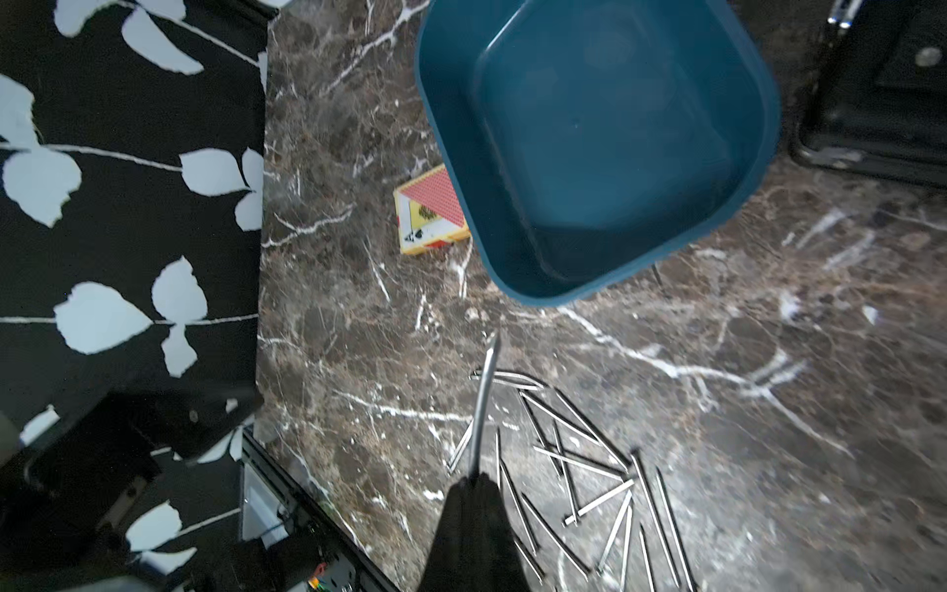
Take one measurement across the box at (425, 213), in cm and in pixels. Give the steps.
Actual size: about 7.1 cm
Edges: (413, 179), (437, 247)
Apparent size = sqrt((437 - 413)^2 + (247 - 179)^2) = 72 px
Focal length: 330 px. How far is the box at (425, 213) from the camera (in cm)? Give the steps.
Distance from the camera = focal length * actual size / apparent size = 330 * 7.1 / 72 = 32.5 cm
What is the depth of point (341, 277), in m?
0.456
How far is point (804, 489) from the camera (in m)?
0.186
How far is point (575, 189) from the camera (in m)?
0.255
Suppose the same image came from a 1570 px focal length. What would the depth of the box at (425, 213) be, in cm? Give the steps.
Distance from the camera = focal length * actual size / apparent size = 1570 * 7.1 / 72 = 154.8 cm
